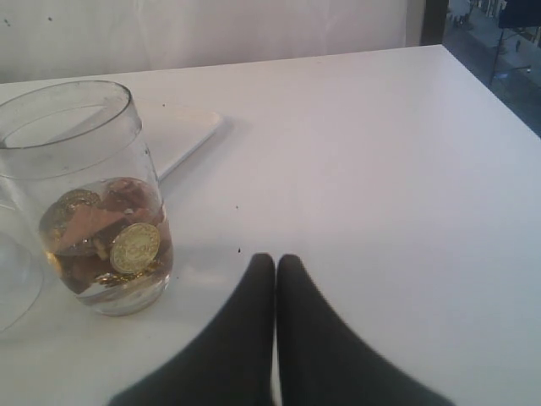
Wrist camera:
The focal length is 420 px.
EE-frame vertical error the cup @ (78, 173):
Up by 2 mm
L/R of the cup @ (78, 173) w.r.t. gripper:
Left
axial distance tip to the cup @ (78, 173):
110 mm
